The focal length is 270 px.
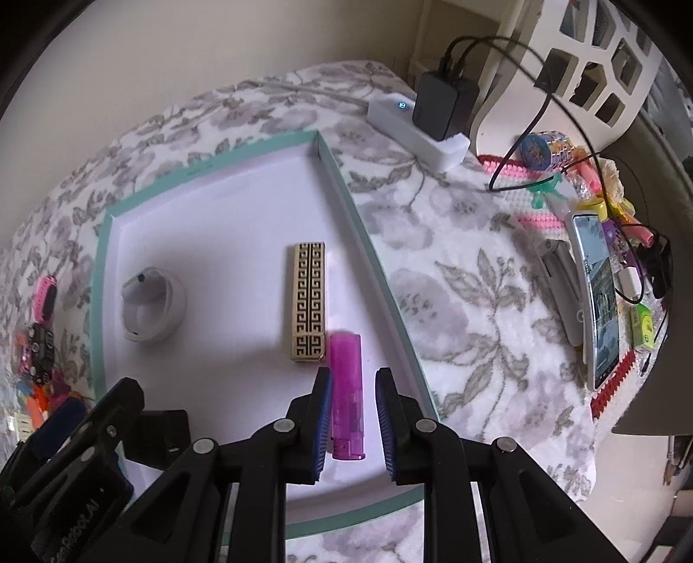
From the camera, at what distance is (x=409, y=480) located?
0.213 ft

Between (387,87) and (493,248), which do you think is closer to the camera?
(493,248)

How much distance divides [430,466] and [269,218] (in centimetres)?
20.3

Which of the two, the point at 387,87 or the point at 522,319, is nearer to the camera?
the point at 522,319

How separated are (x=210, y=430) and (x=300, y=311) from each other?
106mm

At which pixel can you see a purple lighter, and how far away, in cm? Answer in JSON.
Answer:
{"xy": [346, 389], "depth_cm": 15.7}

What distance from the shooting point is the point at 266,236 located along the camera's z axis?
0.198 m

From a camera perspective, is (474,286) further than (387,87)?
No

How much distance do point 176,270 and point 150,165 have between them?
18.4 centimetres

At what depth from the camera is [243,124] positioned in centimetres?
24.8

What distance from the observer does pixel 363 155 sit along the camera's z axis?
236mm

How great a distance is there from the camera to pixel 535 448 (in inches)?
6.24

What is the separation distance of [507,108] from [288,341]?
33.3 cm

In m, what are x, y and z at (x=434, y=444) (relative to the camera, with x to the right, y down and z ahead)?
(0.024, 0.040, 0.067)

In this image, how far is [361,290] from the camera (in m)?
0.188

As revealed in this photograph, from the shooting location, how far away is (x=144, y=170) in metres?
0.224

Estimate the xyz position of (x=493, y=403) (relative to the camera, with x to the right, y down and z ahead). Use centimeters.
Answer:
(10.6, 7.3, 17.0)

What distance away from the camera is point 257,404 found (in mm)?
160
